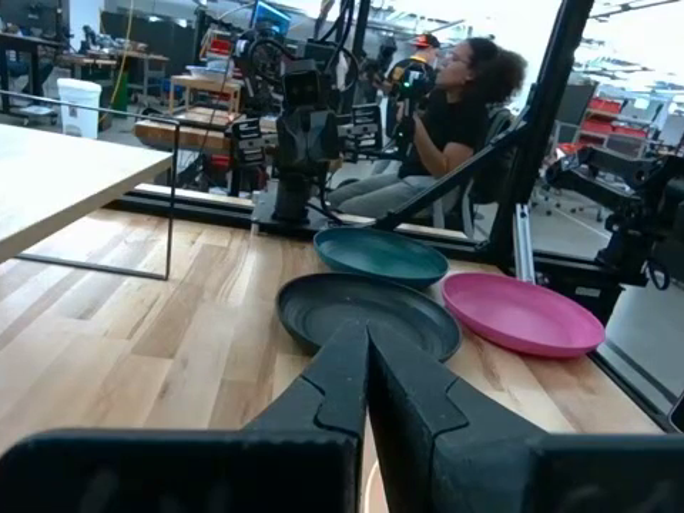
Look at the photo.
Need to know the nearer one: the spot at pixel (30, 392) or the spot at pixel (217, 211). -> It's the spot at pixel (30, 392).
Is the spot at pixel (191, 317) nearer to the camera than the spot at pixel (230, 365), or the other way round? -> The spot at pixel (230, 365), it seems.
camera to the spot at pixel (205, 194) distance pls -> Looks like 825 millimeters.
